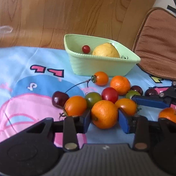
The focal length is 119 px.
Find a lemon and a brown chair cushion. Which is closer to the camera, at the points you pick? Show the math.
Lemon: pixel (106, 50), depth ≈ 25.5 cm
Brown chair cushion: pixel (165, 45), depth ≈ 44.6 cm
Compare the depths: 25.5 < 44.6
Closer: lemon
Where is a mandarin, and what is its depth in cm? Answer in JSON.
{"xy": [104, 114], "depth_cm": 13.6}
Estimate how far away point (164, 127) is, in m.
0.078
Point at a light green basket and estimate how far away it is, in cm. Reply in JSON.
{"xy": [103, 67], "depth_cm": 23.7}
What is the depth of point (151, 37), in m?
0.413
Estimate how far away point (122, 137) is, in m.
0.151
